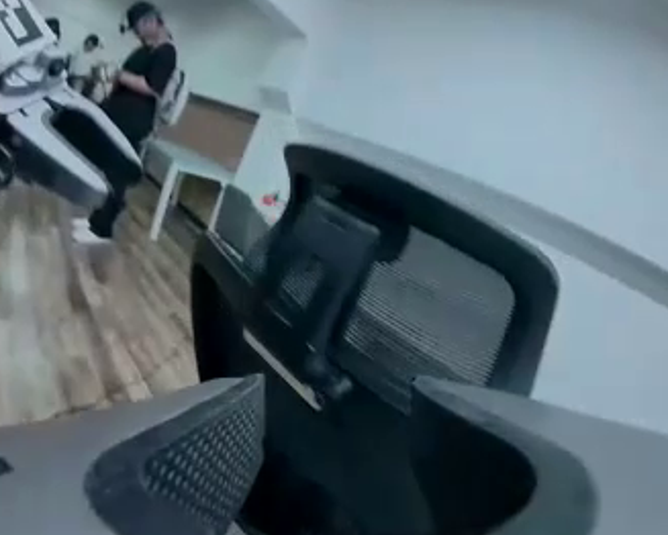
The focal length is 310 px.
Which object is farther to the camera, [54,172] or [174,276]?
[174,276]

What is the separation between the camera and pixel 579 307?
1.445 metres

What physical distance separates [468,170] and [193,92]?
3.272 metres

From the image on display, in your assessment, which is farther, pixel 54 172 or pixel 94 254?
pixel 94 254

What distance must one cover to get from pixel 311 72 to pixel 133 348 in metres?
2.325

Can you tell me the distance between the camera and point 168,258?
7.465ft

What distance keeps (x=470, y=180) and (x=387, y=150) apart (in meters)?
0.609

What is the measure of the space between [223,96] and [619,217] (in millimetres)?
3504

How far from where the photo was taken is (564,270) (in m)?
1.486

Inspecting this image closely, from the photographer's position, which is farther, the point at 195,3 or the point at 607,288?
the point at 195,3

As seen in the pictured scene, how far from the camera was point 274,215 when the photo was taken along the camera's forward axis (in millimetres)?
1939

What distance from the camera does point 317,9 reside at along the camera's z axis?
1957 mm

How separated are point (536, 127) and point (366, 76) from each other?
1.235m

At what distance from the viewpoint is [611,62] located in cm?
115.8

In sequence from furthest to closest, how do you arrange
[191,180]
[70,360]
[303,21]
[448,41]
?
1. [191,180]
2. [303,21]
3. [448,41]
4. [70,360]

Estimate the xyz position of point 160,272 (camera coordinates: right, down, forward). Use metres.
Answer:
(-1.237, 0.060, 2.054)

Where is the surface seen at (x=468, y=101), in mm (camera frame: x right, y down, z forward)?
(843, -1017, 1640)

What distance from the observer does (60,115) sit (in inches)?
7.56

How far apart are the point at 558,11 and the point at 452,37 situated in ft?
2.383

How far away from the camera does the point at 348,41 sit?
6.697 ft

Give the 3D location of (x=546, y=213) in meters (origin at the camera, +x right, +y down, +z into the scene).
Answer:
(1.187, -0.274, 1.495)

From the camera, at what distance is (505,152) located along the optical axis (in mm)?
1564

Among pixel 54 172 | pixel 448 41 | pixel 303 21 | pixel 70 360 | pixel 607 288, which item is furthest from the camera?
pixel 303 21
